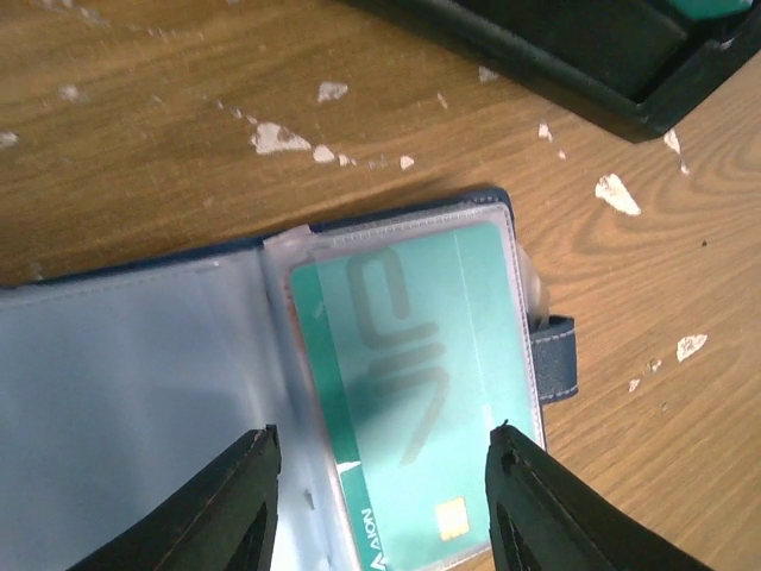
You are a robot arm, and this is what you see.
The distance from the gripper fingertips to the card holder located at (144,358) is what? Answer: 0.052 metres
